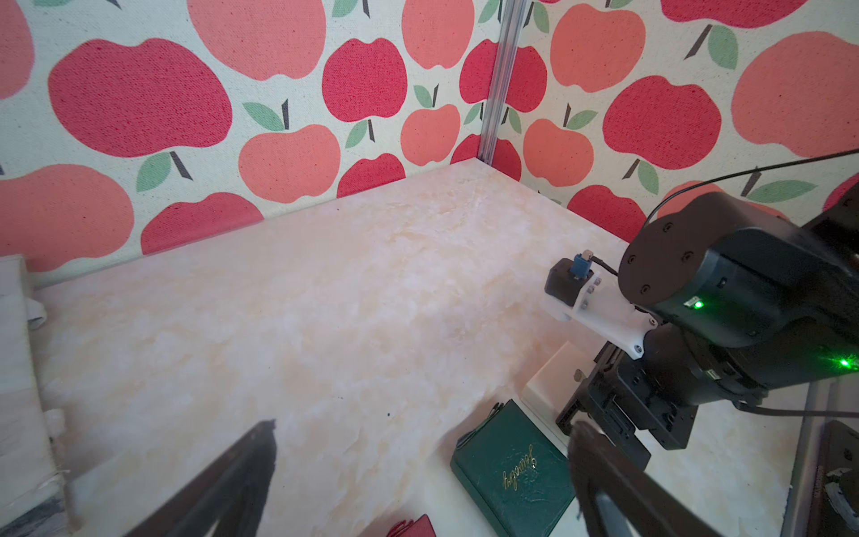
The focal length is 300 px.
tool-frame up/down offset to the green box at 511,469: down by 0.182 m
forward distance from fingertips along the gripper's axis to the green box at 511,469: 0.095 m
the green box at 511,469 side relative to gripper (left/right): right
